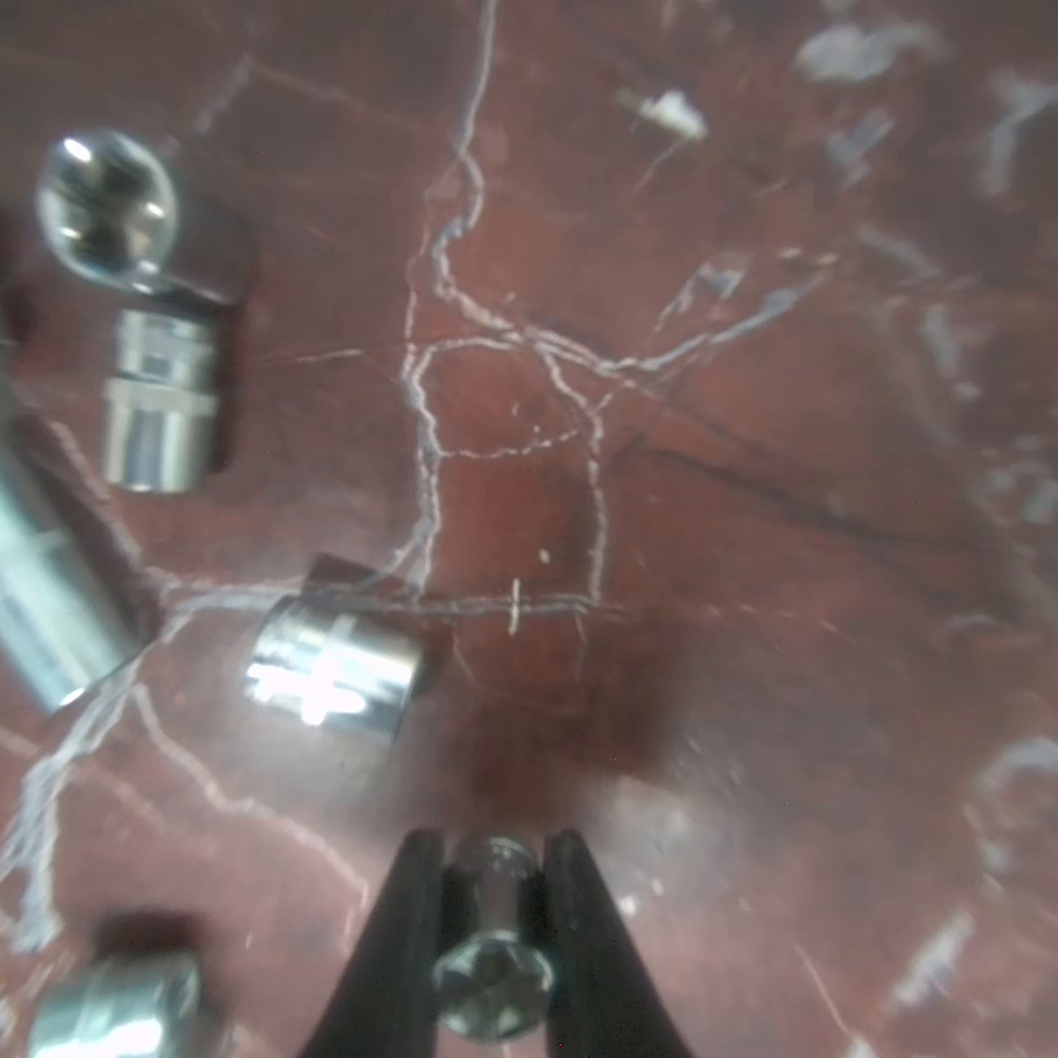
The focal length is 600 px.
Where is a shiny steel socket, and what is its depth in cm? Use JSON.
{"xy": [335, 666], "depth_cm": 9.3}
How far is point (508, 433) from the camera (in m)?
0.103
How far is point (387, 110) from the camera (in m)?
0.097
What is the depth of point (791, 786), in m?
0.110
